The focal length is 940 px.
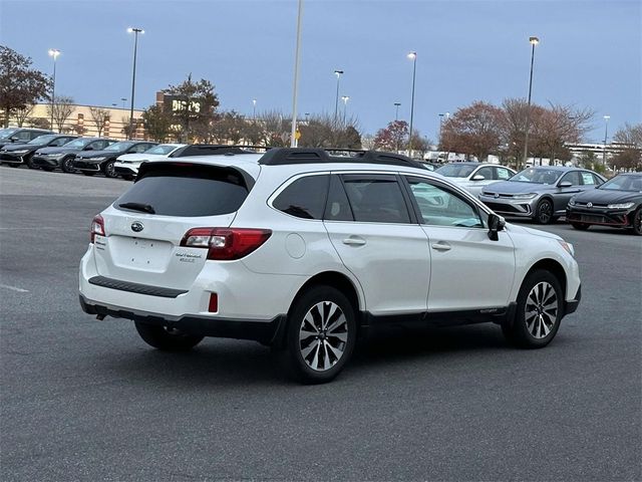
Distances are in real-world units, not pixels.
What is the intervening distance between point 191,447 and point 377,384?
206 centimetres

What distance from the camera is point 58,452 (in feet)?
16.6

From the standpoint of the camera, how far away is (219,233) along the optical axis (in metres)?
6.30

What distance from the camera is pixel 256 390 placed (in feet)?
21.7

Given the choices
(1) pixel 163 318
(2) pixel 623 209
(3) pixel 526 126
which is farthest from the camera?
(3) pixel 526 126

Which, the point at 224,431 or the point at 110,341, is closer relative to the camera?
the point at 224,431

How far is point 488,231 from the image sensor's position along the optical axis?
26.4 ft

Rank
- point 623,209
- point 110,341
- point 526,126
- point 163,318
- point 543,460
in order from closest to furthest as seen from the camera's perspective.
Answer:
point 543,460, point 163,318, point 110,341, point 623,209, point 526,126

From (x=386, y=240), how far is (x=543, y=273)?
2.04 metres

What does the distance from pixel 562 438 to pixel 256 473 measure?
2.01 meters

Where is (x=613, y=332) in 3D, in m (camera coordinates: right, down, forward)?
(2.93, 0.92, 9.41)

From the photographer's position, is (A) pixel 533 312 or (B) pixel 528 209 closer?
(A) pixel 533 312

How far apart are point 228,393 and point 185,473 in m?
1.69

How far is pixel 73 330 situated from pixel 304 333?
266 cm

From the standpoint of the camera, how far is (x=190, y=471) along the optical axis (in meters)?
4.84

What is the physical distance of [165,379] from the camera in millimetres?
6812

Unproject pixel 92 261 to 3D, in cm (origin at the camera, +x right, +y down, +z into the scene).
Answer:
(-171, 15, 702)

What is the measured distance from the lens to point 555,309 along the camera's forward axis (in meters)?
8.63

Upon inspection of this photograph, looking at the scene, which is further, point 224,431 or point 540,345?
point 540,345

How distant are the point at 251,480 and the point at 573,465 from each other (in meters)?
1.84

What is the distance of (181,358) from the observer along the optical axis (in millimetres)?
7504

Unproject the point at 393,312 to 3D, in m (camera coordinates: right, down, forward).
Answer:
(0.56, 0.55, 7.23)

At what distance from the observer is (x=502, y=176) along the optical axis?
28.3 m
